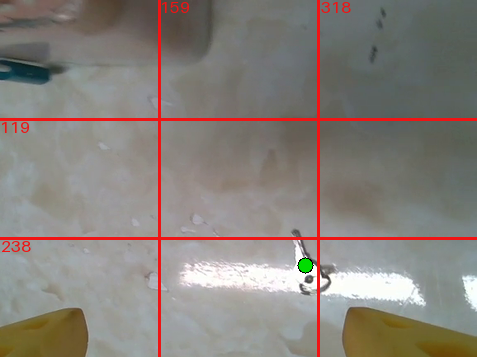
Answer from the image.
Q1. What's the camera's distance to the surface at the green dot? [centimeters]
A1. Depth: 16.9 centimeters.

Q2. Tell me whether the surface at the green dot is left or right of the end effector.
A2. My answer: right.

